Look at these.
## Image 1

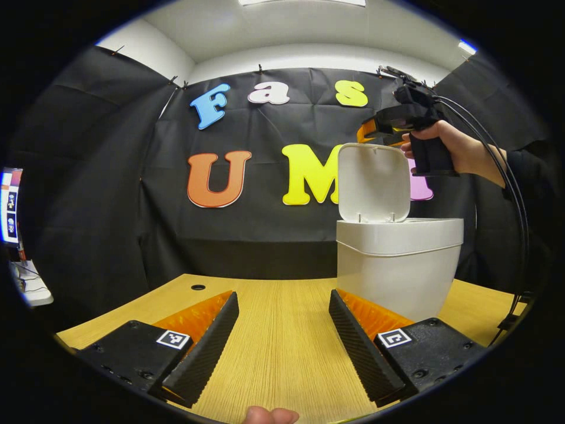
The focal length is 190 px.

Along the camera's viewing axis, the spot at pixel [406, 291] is 18 centimeters out.
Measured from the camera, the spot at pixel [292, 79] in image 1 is 75 centimeters away.
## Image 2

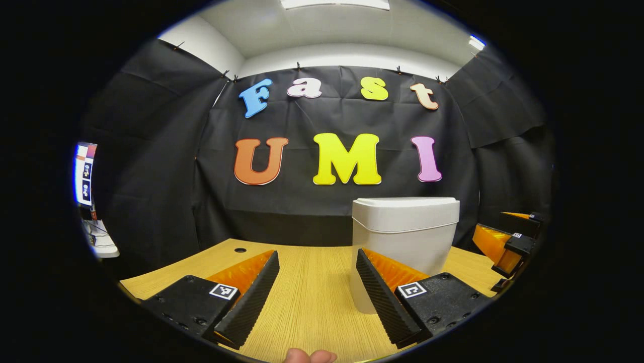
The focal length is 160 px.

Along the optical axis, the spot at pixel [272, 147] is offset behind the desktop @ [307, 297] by 44 centimeters.
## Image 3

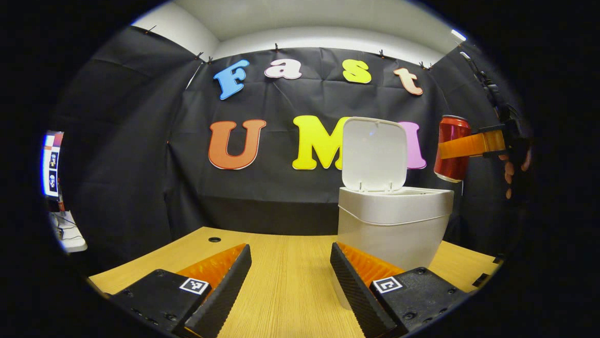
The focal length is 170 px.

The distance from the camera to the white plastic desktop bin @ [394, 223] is 18 centimeters.
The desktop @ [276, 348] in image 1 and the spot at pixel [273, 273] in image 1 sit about 41 centimeters from each other.
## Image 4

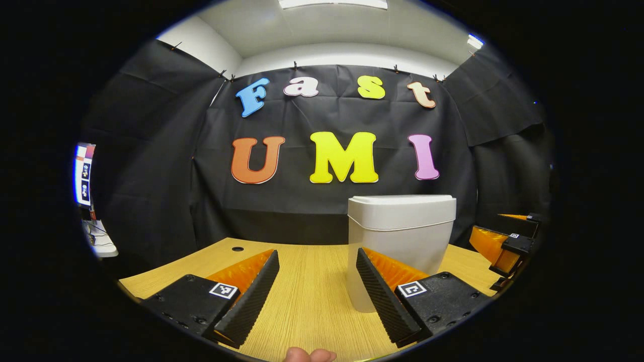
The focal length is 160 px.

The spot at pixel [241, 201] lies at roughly 70 centimeters from the camera.
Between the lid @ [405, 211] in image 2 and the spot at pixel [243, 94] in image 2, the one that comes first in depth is the lid @ [405, 211] in image 2.
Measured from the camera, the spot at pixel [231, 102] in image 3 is 72 centimeters away.
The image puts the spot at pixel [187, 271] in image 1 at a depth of 68 centimeters.
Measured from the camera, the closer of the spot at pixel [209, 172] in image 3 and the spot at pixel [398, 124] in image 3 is the spot at pixel [398, 124] in image 3.
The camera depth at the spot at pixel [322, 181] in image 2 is 72 centimeters.
